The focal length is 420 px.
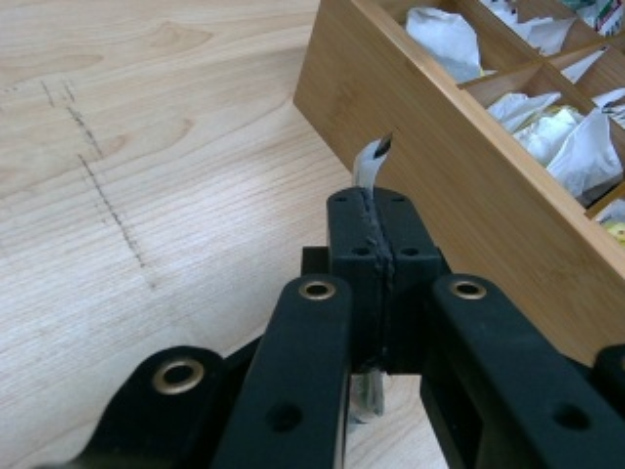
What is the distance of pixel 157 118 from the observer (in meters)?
0.213

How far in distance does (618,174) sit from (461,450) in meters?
0.173

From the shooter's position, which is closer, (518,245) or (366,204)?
(366,204)

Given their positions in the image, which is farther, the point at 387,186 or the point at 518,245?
the point at 387,186

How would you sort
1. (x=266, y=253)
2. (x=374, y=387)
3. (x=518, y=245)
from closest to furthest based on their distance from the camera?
(x=374, y=387), (x=518, y=245), (x=266, y=253)

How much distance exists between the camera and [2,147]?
0.183 meters

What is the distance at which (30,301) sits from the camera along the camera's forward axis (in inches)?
6.05

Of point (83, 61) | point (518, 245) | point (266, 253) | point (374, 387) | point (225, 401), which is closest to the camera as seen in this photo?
point (225, 401)

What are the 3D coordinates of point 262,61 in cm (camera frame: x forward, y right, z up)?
(25.7, -3.0, 10.5)

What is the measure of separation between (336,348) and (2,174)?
0.177m

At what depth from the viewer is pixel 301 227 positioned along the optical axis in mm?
201

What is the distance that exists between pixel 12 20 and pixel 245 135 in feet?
0.435

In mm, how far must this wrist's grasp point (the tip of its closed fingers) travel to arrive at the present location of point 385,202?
16

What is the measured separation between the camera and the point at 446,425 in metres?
0.074

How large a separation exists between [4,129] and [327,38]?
14.8cm

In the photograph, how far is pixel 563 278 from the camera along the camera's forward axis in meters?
0.150

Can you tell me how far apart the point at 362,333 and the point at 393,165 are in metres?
0.127

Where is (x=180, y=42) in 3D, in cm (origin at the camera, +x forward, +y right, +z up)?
(24.7, -7.6, 11.1)

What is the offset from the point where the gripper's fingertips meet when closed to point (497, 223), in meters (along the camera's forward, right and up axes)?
(0.052, 0.057, 0.011)

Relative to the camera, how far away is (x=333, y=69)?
20.6 centimetres

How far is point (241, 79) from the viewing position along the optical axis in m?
0.244

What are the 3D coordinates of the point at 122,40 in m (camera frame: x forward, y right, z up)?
(0.236, -0.104, 0.107)

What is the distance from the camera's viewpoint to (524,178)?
0.147 meters

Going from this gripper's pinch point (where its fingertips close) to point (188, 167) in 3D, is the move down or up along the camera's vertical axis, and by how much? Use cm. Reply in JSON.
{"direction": "up", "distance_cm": 3.8}

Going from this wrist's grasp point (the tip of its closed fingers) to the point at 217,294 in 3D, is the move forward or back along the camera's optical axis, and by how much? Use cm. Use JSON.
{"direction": "forward", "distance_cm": 6.1}

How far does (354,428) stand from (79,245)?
128 mm

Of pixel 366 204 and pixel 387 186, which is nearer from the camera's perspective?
pixel 366 204
